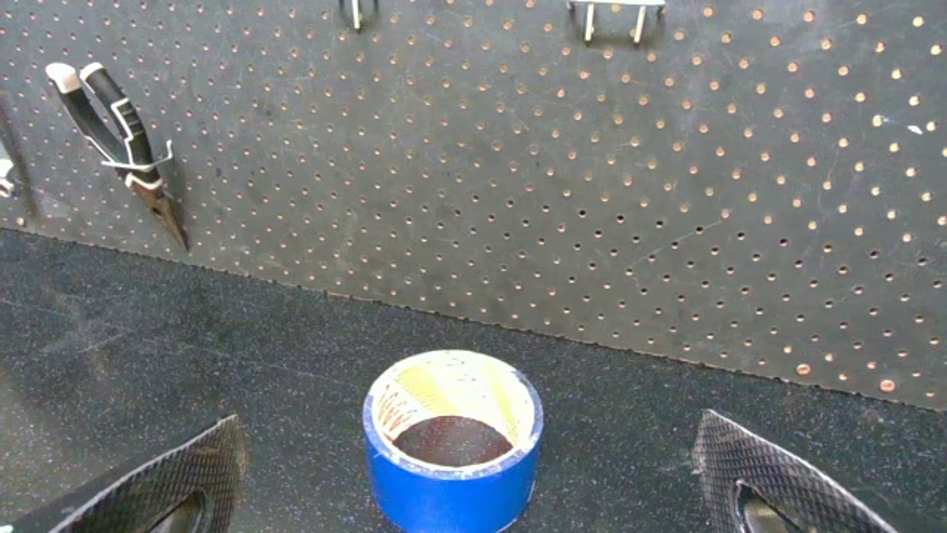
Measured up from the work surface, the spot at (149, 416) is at 0 inches.
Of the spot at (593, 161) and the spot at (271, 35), the spot at (593, 161) is lower.
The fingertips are 6 inches off the work surface.
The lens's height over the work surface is 9 inches.
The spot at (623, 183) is 5 inches above the work surface.
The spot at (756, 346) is 1 inch above the work surface.
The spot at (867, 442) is 0 inches above the work surface.
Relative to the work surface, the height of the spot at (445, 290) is 1 inch.
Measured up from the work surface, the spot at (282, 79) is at 7 inches.
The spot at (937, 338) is 2 inches above the work surface.
